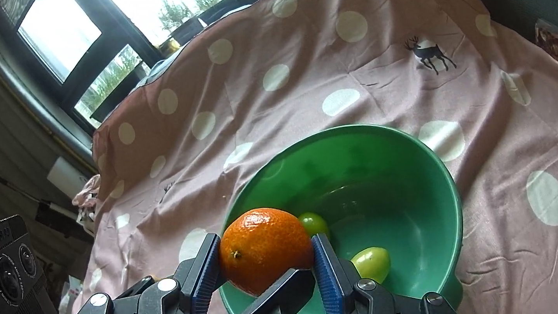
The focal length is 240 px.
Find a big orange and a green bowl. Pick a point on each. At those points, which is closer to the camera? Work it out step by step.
Big orange: at (264, 249), depth ~ 10.0 cm
Green bowl: at (415, 159), depth ~ 17.4 cm
Depths: 10.0 < 17.4
Answer: big orange
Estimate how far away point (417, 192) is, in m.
0.190
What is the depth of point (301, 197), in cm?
27.9
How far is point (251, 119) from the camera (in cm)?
47.9
